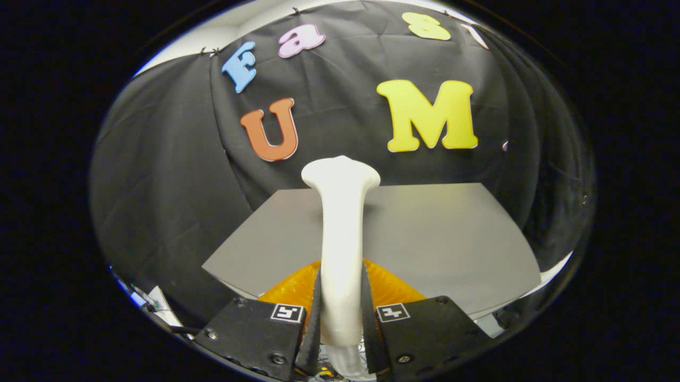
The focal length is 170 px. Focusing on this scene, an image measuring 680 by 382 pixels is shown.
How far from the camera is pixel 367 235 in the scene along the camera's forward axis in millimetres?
252

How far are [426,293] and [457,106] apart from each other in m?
0.652

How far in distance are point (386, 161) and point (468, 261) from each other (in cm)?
52.2

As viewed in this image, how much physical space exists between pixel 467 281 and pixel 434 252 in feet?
0.226

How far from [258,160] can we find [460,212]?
2.626 ft

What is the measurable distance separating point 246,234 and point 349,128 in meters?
0.511

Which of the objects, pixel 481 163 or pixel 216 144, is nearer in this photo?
pixel 481 163

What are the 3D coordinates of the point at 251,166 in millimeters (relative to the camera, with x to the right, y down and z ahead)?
(-442, -151, 715)

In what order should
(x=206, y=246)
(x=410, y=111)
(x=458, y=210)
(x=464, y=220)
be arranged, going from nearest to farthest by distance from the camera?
(x=464, y=220), (x=458, y=210), (x=410, y=111), (x=206, y=246)

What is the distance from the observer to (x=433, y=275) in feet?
0.519

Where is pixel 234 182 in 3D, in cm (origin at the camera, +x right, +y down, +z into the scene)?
(-57.6, -7.4, 75.8)

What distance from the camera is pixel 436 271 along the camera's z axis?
6.36 inches

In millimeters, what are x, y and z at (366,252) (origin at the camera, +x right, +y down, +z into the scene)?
(30, 90, 220)

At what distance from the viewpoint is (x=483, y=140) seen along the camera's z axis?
1.540 feet

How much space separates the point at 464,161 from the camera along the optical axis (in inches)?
21.29

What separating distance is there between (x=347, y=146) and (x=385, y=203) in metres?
0.374

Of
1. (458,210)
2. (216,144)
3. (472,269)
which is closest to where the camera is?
(472,269)

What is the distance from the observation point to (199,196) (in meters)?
0.562

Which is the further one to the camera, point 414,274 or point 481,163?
point 481,163

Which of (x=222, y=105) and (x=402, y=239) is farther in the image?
(x=222, y=105)

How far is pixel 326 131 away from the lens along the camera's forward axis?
599 mm

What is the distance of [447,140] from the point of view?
0.518 metres

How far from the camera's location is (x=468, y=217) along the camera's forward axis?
0.744 ft
